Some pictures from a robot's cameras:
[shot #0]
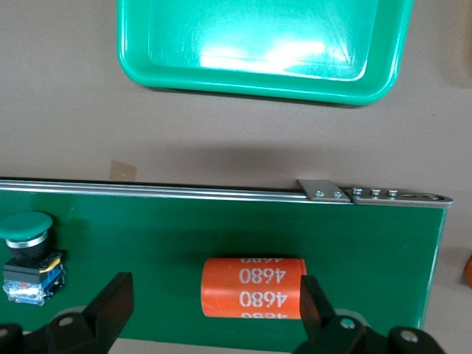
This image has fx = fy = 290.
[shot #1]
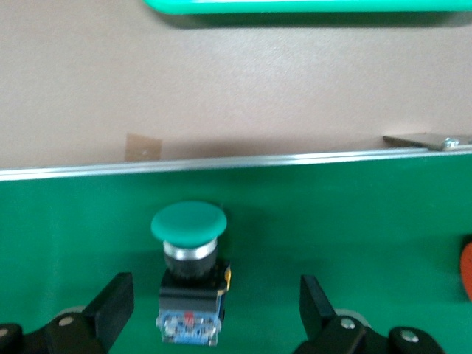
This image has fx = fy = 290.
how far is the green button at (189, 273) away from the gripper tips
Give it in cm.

2.1

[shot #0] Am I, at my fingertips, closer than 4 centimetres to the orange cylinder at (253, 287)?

No

